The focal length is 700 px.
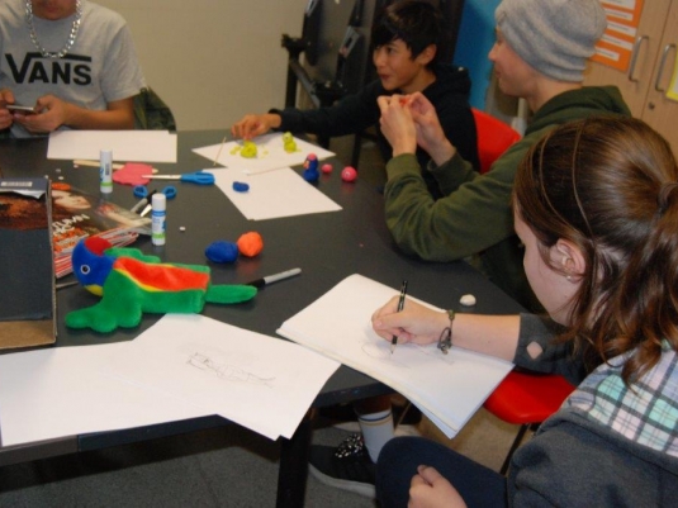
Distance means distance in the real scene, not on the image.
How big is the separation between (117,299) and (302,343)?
0.95ft

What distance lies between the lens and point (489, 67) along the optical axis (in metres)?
3.11

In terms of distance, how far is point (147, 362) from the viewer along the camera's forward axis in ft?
3.19

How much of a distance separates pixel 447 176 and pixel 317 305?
26.4 inches

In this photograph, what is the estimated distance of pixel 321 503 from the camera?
172 centimetres

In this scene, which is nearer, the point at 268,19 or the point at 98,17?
the point at 98,17

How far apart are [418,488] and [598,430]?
34cm

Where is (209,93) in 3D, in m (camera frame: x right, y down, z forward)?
(-0.68, -0.84, 3.64)

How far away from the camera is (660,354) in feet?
2.60

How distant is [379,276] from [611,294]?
1.71 feet

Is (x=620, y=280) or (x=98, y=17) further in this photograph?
(x=98, y=17)

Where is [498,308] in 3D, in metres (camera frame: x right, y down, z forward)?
(0.28, 0.10, 1.25)

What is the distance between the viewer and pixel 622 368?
81 centimetres

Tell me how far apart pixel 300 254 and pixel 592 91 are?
0.70 metres

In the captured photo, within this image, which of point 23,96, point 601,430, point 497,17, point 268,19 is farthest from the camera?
point 268,19

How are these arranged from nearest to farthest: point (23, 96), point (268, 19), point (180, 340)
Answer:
point (180, 340), point (23, 96), point (268, 19)

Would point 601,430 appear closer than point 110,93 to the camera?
Yes

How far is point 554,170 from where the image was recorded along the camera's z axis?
889 millimetres

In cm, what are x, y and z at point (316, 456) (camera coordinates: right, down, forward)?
(-6, 53, 181)

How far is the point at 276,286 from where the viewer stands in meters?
1.21

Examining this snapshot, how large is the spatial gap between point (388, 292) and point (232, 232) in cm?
35

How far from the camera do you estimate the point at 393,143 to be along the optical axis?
5.19 ft

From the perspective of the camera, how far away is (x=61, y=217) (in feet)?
4.32
